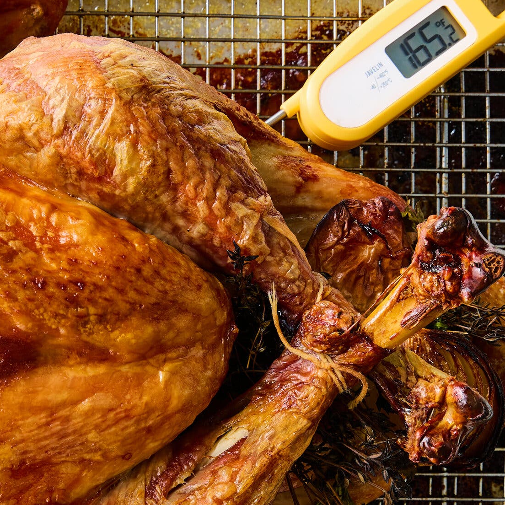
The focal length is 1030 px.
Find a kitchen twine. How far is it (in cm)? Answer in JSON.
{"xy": [321, 358], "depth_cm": 32.9}
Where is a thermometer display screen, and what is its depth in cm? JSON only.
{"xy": [424, 42], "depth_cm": 41.6}
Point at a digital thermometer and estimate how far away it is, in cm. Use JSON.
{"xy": [409, 49], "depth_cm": 41.6}
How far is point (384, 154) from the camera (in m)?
0.447
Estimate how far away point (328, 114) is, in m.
0.415
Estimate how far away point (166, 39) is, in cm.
43.6
